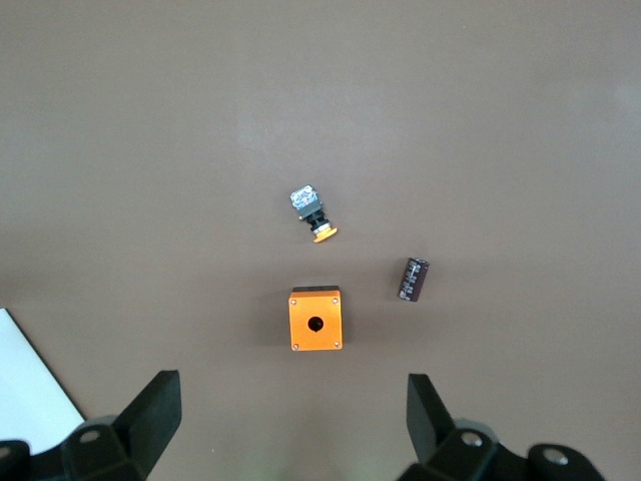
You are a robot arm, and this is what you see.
1. At what distance from the camera does the spot at pixel (x=606, y=271) appear in mm?
590 mm
2. What's the distance to the spot at pixel (x=475, y=430) from the camera position in mm?
109 mm
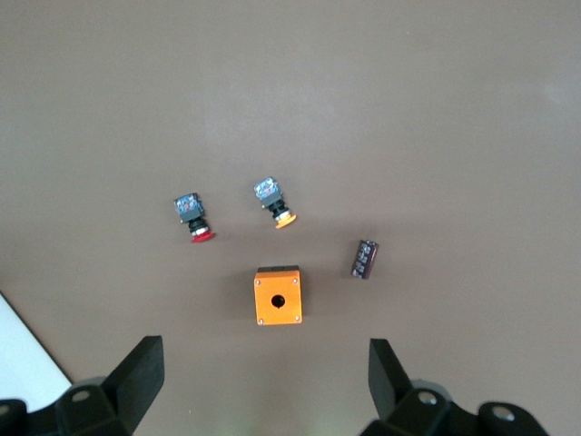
3. At what distance from the camera does the spot at pixel (x=455, y=302) appear in mm?
622 mm
4. What's the distance to the spot at pixel (x=438, y=368) from the camera position in mm?
643 mm
